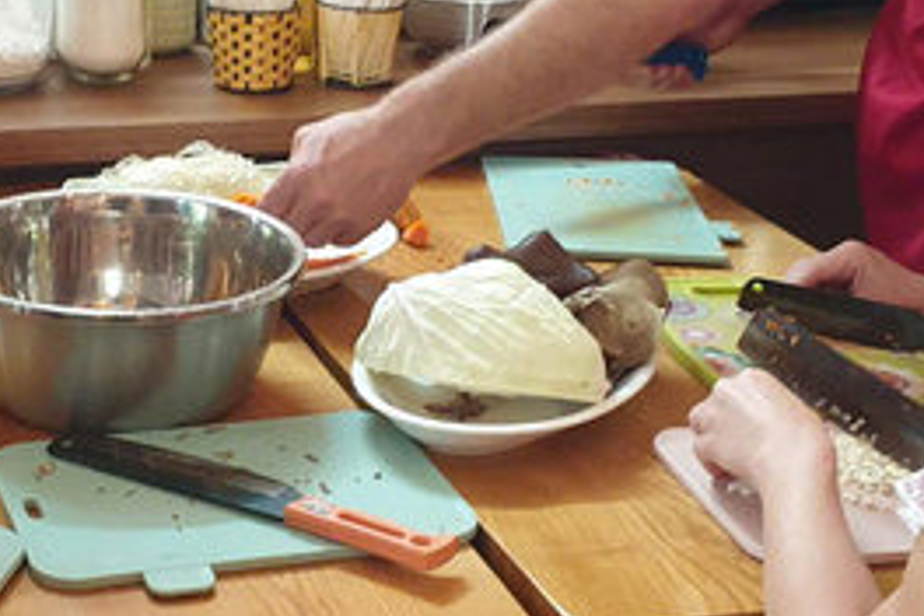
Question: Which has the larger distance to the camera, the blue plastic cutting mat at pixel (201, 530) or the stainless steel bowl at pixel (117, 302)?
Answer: The stainless steel bowl

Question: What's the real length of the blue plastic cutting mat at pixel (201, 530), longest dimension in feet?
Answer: 1.0 ft

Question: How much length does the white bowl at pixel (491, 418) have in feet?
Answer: 0.7 ft

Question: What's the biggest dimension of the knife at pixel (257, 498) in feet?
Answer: 1.0 ft

